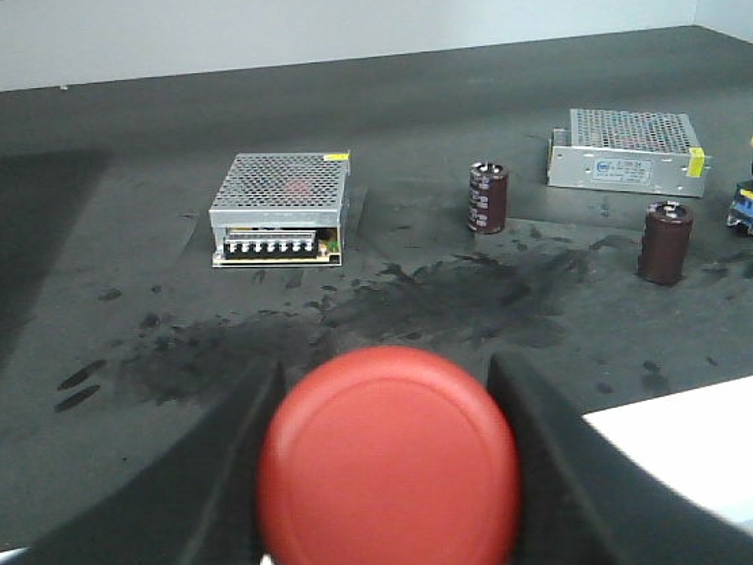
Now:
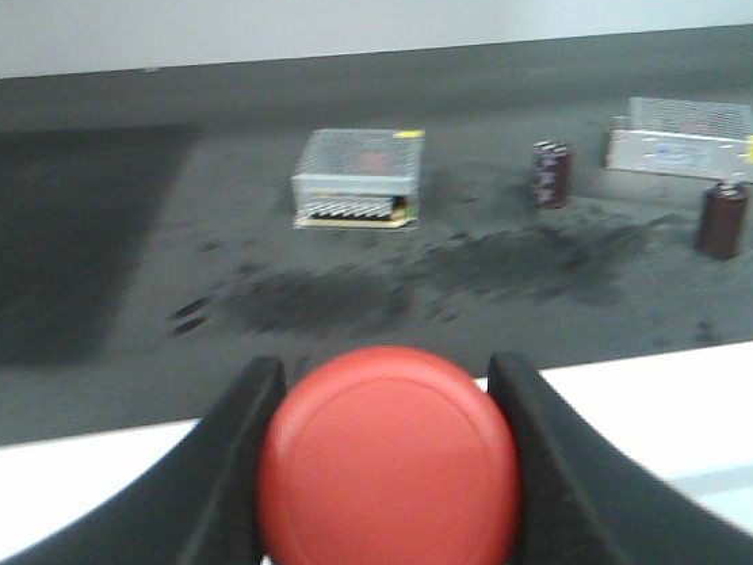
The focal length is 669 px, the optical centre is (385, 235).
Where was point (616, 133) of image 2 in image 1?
[554, 149]
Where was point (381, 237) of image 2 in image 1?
[305, 275]
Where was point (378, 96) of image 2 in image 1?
[307, 112]
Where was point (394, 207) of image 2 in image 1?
[320, 241]
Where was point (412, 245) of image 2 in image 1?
[339, 284]
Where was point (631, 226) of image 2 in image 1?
[572, 251]
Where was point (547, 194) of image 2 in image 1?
[483, 219]
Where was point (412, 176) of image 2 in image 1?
[339, 205]
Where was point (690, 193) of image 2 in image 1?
[630, 210]
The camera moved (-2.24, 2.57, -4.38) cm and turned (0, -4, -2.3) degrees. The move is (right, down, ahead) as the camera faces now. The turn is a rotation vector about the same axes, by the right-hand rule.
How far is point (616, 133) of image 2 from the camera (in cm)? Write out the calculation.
In image 1: (554, 149)
Lens distortion: small
Corrected for the turn = (554, 149) rotated by (0, 4, 2.3) degrees = (608, 155)
Disparity in y = 155 - 133 = 22 px
Pixels from centre = 155 - 235 = -80 px
Depth = (focal length * move down - pixels from centre * move ahead) / disparity = (669 * 2.57 - (-80) * (-4.38)) / 22 = (1719.33 - 350.4) / 22 = 1368.93 / 22 = 62.2 cm
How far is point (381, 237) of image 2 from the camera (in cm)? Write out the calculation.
In image 1: (305, 275)
Lens distortion: small
Corrected for the turn = (305, 275) rotated by (0, 4, 2.3) degrees = (351, 272)
Disparity in y = 272 - 237 = 35 px
Pixels from centre = 272 - 235 = 37 px
Depth = (focal length * move down - pixels from centre * move ahead) / disparity = (669 * 2.57 - 37 * (-4.38)) / 35 = (1719.33 - (-162.06)) / 35 = 1881.39 / 35 = 53.8 cm
